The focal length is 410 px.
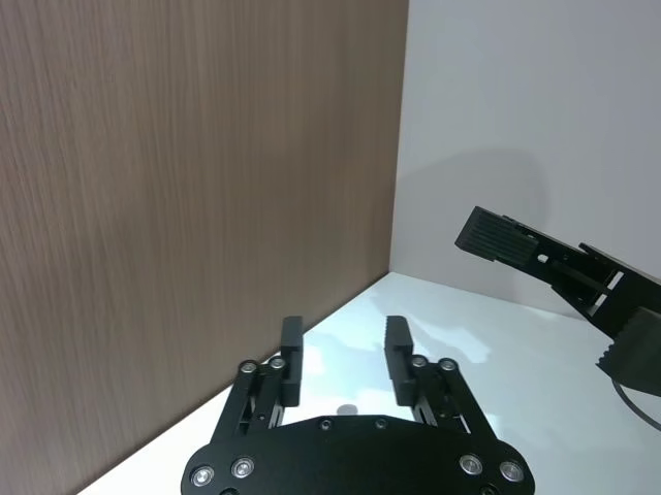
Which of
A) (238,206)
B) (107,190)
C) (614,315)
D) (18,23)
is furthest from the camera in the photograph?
(238,206)

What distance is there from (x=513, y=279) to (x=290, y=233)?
0.41 metres

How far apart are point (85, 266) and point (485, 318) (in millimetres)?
574

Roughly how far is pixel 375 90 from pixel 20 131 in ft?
1.58

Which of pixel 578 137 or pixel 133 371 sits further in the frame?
pixel 578 137

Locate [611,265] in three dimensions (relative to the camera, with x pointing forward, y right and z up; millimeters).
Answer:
(164, 115, -7)

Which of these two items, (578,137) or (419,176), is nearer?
(578,137)

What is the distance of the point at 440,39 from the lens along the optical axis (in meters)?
0.63

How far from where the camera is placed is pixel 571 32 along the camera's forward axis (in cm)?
54.4

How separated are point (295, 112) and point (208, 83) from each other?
132 millimetres

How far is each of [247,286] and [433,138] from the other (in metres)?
0.41

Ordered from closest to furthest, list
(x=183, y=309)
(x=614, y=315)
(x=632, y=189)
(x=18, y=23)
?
1. (x=614, y=315)
2. (x=18, y=23)
3. (x=183, y=309)
4. (x=632, y=189)

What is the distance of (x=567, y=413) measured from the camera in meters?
0.46

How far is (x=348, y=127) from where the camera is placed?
0.58 metres

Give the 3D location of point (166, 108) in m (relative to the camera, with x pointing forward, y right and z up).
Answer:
(0.339, -0.137, 0.118)

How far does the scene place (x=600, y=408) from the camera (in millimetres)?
469

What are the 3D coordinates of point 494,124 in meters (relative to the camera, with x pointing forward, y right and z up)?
(0.630, 0.257, 0.196)

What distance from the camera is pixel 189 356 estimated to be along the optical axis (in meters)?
0.42

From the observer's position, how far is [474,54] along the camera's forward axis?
2.010 feet

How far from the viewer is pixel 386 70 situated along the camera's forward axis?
25.11 inches

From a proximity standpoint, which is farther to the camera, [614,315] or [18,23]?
[18,23]

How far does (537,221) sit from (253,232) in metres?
0.45

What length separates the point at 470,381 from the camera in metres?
0.51
